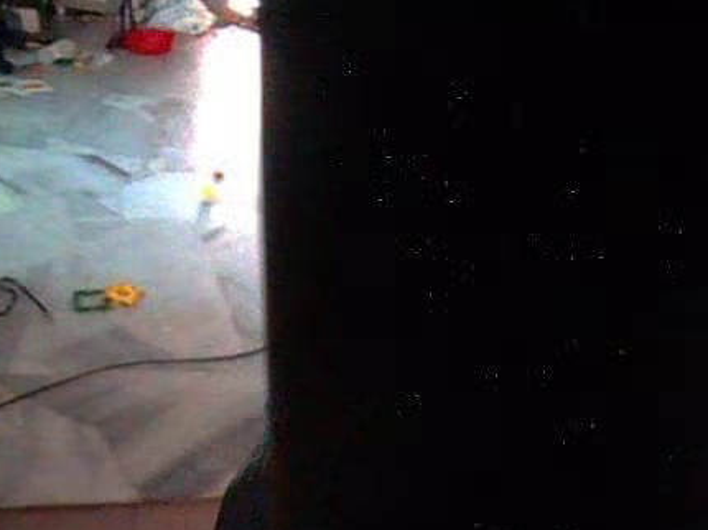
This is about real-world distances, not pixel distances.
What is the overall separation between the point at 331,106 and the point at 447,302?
18 millimetres

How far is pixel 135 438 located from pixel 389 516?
1143 millimetres

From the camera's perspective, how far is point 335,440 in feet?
0.191

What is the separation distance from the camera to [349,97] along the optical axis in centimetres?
5.0

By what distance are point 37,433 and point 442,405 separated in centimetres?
118.3

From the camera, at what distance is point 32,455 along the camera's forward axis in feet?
3.407

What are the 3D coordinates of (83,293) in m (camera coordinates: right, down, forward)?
(-0.582, 0.062, 1.417)

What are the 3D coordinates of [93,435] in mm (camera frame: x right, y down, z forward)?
(-439, 287, 1096)

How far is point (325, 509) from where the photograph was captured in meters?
0.060

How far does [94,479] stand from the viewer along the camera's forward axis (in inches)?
40.15

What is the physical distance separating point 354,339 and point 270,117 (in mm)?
19

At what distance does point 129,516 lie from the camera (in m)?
0.976

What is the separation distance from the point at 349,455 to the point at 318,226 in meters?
0.021

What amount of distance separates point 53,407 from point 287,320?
47.99 inches

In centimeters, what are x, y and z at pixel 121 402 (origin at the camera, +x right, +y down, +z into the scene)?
(-41.6, 24.6, 116.9)

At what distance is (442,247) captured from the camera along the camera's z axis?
0.053 m

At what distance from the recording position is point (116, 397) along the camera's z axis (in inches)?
46.37

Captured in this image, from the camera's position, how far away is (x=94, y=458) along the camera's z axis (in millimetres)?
1057
